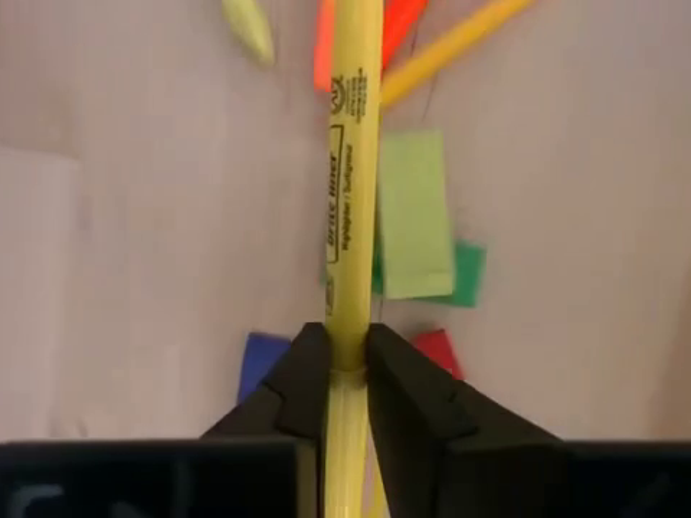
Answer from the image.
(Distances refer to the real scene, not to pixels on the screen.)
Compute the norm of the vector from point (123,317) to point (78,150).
5.6 cm

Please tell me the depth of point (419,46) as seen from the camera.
14.7 cm

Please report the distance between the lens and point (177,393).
15.6 cm

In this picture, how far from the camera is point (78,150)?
14.3 cm

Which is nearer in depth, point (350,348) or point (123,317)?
point (350,348)

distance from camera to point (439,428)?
6.5 cm

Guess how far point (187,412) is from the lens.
15.7 cm

